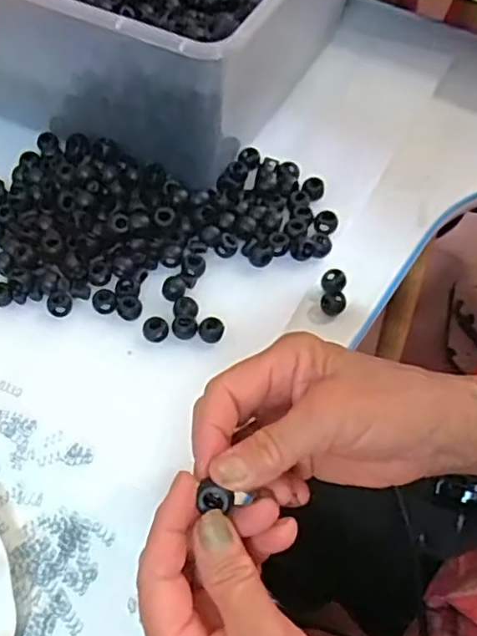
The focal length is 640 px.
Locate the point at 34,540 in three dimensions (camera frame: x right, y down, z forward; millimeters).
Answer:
(-126, 137, 365)

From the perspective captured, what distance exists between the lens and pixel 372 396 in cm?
28.9

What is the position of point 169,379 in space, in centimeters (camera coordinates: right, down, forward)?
(-4.8, 4.3, 43.0)

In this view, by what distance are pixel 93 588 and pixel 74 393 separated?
12.9cm

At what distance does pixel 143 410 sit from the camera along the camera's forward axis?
41.2 cm

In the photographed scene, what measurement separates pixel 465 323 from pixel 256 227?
33.69 inches

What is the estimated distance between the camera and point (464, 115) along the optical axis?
619 millimetres

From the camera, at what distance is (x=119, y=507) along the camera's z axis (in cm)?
37.9

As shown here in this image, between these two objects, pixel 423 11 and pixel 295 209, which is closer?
pixel 295 209

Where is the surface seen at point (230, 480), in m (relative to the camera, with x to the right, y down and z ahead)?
(-0.004, 0.074, 0.279)

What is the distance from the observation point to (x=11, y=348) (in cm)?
43.3

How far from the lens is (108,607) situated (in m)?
0.347

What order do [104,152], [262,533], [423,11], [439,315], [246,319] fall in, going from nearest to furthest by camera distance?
[262,533], [246,319], [104,152], [423,11], [439,315]

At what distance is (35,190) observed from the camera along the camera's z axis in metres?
0.505

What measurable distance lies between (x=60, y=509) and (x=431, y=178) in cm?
39.6

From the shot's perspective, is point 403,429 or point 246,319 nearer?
point 403,429

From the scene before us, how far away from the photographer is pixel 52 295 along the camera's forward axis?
456mm

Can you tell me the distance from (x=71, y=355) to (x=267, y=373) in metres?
0.183

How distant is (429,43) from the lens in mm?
673

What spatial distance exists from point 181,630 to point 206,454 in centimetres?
7.9

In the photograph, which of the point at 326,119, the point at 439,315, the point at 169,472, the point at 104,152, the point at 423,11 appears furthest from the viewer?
the point at 439,315

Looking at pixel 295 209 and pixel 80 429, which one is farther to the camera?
pixel 295 209

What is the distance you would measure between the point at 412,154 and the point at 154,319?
274 mm
